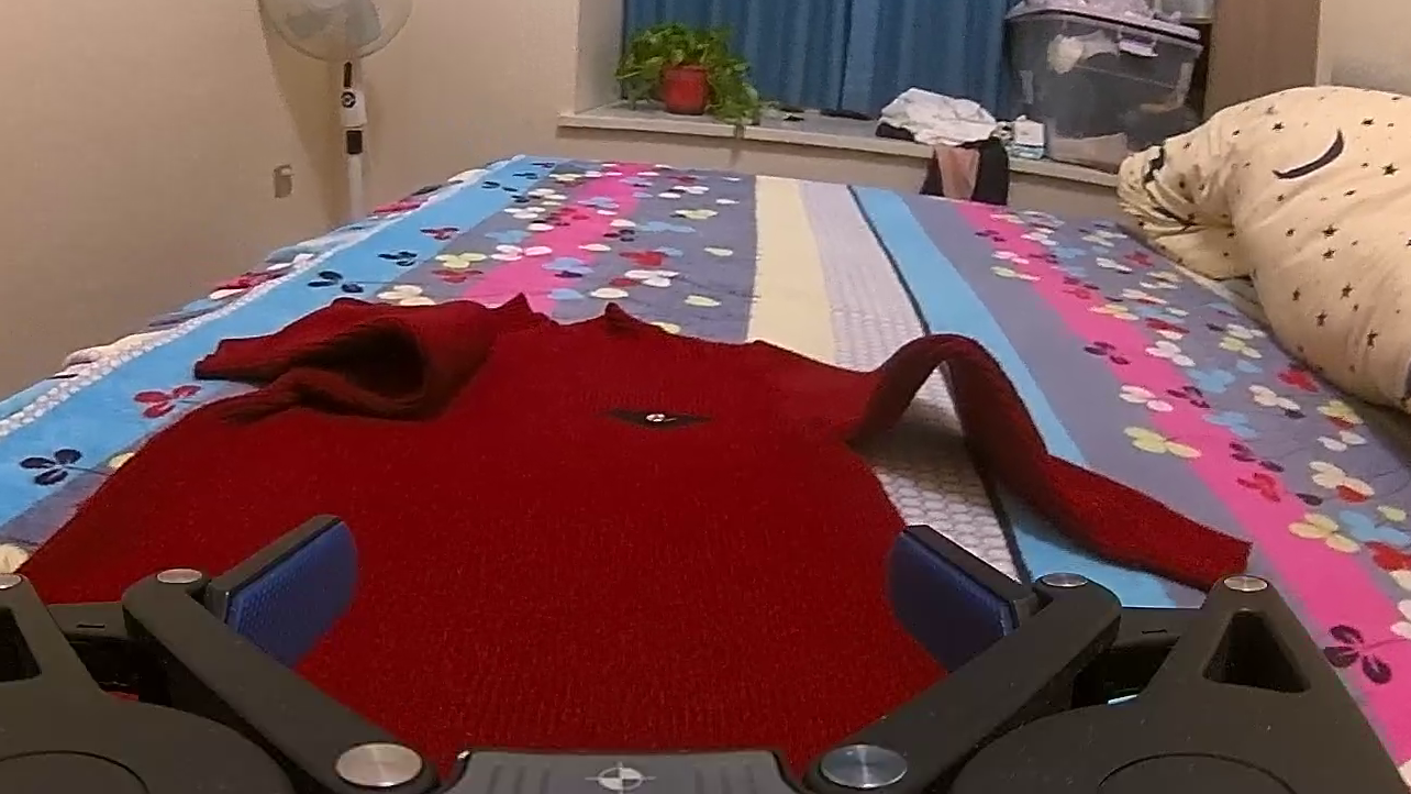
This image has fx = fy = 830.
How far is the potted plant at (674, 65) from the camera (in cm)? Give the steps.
Actual size ≈ 39.6 cm
Opposite edges: (623, 57), (749, 79)
Apparent size = √((749 - 623)² + (79 - 57)²) = 128 px
Distance = focal length × actual size / apparent size = 830 × 39.6 / 128 = 256.8 cm
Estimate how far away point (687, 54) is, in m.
2.416
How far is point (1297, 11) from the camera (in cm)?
168.4
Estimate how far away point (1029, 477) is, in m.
0.522
